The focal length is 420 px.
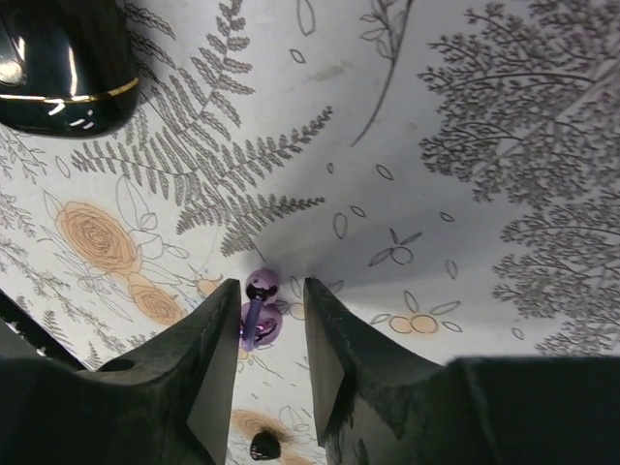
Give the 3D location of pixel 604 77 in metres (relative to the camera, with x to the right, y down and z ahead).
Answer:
(0.058, -0.031, 0.089)

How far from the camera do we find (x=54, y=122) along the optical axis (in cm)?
10.6

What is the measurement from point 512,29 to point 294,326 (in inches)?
4.88

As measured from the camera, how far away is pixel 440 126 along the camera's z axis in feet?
0.339

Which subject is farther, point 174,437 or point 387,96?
point 387,96

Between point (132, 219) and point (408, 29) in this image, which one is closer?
point (408, 29)

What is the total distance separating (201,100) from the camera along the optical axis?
11.6 centimetres

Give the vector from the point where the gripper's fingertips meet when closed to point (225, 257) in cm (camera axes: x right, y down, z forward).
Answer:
(-1.8, -1.1, 0.7)

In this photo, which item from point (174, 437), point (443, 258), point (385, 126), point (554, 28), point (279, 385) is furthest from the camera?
point (279, 385)

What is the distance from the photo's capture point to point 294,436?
0.774 feet

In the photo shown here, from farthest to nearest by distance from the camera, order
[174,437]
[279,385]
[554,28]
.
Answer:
1. [279,385]
2. [554,28]
3. [174,437]

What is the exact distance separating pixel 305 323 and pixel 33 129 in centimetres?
11.4

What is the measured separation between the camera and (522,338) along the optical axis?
0.140m

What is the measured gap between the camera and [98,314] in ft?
0.703

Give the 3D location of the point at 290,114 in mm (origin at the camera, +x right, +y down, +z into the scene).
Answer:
(-6, -31, 112)

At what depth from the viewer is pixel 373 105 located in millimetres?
104

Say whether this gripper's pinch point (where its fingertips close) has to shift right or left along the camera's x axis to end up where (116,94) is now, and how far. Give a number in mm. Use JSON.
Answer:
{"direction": "left", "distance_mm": 35}

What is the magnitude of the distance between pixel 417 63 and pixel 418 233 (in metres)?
0.049

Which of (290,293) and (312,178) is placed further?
(290,293)

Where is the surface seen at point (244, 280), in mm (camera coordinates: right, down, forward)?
(-26, 19, 161)

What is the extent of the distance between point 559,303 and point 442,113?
0.068 meters

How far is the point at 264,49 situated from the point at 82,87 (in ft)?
0.150

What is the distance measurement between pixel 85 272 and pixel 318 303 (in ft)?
0.434

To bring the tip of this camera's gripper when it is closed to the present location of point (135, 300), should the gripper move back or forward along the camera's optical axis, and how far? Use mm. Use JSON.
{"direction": "forward", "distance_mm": 46}

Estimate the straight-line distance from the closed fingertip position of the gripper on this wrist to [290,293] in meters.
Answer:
0.012

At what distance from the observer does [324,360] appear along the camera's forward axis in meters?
0.103

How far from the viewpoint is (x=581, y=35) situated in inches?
3.34
